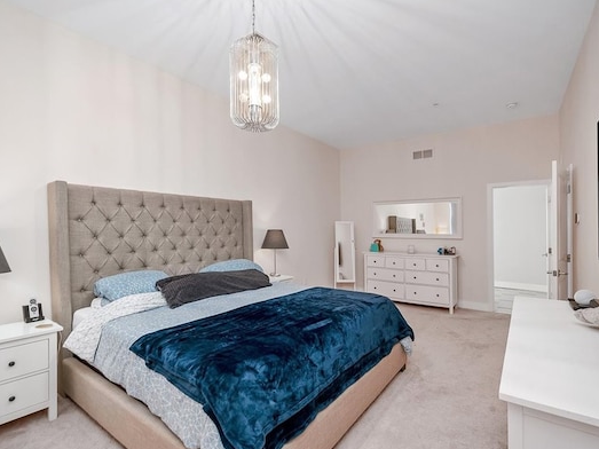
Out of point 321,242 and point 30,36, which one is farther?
point 321,242

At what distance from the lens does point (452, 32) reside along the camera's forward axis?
2.43m

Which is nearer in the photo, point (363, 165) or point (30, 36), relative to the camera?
point (30, 36)

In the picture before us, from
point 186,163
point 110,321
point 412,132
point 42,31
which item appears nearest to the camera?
point 110,321

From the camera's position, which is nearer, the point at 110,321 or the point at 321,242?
the point at 110,321

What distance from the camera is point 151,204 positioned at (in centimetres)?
293

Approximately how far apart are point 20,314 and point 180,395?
1.64 m

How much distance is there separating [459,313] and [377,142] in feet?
9.78

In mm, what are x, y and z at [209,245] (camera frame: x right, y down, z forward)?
(-950, 225, 3419)

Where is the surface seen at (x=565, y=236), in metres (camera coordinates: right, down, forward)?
(2.37, 0.11, 2.77)

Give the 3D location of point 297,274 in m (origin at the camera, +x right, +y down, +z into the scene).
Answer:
(-0.03, 0.74, 4.74)

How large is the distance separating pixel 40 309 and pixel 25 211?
694 millimetres

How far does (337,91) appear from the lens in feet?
11.4

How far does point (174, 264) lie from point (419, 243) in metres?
3.75

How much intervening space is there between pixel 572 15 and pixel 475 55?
0.67 meters

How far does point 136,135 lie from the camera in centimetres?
292

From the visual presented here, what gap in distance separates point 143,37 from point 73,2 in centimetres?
47

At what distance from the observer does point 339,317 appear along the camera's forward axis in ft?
6.60

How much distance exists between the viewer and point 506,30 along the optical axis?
2.39m

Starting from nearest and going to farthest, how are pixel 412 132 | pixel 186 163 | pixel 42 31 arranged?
pixel 42 31, pixel 186 163, pixel 412 132

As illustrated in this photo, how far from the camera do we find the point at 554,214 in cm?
249

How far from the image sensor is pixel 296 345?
162 centimetres

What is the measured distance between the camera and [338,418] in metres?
1.76
